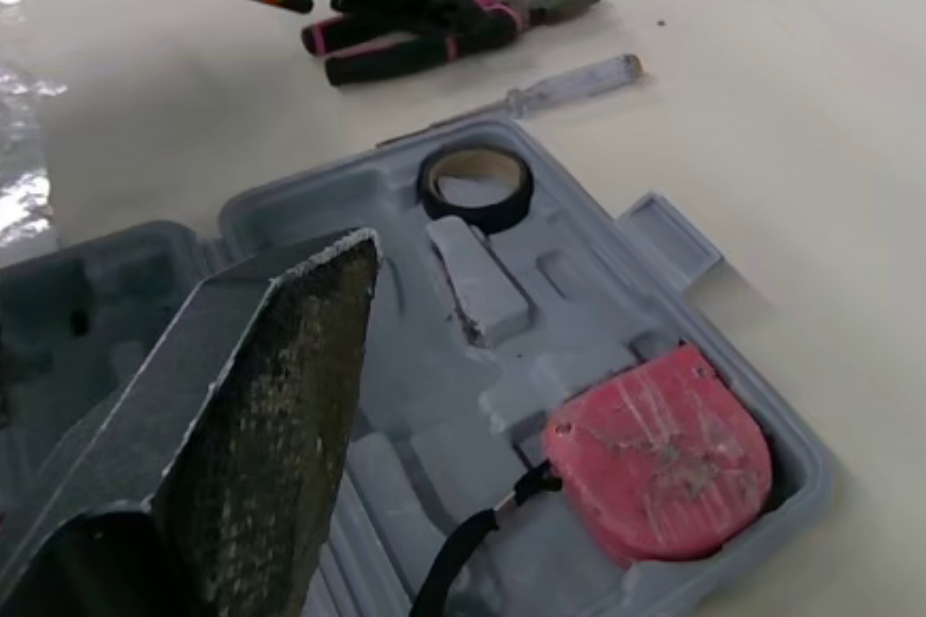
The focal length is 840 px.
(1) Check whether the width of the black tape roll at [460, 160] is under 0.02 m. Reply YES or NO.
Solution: NO
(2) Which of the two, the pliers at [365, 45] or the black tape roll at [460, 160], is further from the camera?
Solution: the pliers
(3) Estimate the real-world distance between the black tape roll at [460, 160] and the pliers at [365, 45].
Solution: about 102 mm
